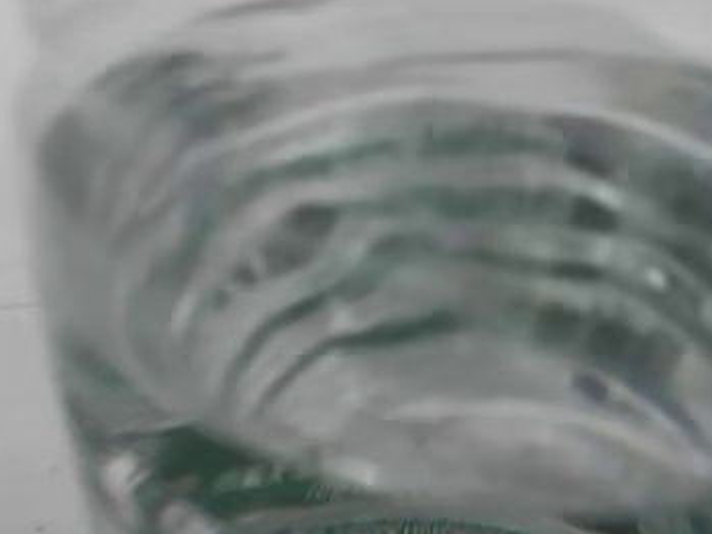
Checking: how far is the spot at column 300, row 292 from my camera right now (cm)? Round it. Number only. 22
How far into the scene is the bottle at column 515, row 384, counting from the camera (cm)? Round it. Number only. 19
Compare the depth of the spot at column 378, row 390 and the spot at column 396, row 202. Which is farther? spot at column 396, row 202
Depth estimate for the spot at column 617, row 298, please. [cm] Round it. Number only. 22
